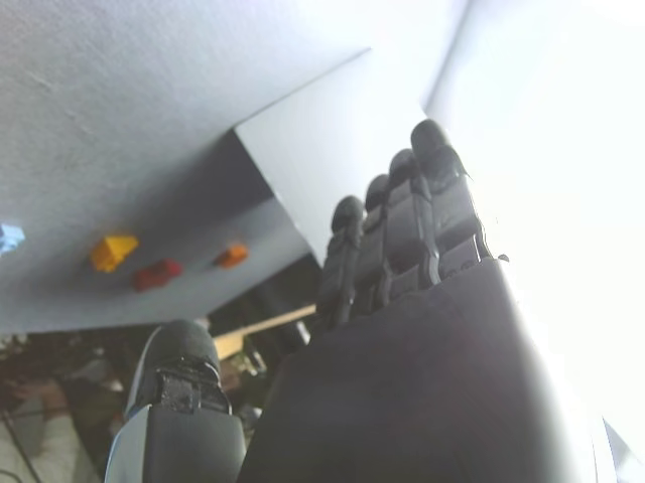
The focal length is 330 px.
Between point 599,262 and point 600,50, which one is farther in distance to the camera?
point 599,262

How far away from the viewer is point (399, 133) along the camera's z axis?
0.274 metres

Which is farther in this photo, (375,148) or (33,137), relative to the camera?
(375,148)

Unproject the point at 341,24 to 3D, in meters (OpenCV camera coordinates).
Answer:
(-0.003, -0.173, 0.245)

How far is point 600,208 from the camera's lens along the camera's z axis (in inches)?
14.45

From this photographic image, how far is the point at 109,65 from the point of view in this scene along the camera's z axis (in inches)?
6.96

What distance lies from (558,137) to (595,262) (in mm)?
178

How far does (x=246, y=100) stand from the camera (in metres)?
0.259

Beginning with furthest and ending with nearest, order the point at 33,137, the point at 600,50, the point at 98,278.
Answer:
1. the point at 98,278
2. the point at 600,50
3. the point at 33,137

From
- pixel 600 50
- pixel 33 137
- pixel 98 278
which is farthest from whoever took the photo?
pixel 98 278

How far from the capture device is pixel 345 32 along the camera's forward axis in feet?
0.837

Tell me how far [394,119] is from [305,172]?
3.40 inches

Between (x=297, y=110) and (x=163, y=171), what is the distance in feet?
0.408

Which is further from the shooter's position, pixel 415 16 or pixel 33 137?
pixel 415 16

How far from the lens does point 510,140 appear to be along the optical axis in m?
0.399

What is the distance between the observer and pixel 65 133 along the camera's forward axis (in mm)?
197

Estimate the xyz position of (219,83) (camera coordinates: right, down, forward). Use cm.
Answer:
(-8.7, -12.1, 23.0)

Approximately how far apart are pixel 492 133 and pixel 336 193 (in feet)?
0.863

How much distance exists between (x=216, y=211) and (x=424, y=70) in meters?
0.294

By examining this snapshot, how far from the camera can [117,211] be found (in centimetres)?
29.3

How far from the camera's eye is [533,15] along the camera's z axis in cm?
28.2

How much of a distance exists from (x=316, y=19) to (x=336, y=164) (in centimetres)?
9.9

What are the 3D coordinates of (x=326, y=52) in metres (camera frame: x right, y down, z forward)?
(-0.015, -0.162, 0.263)
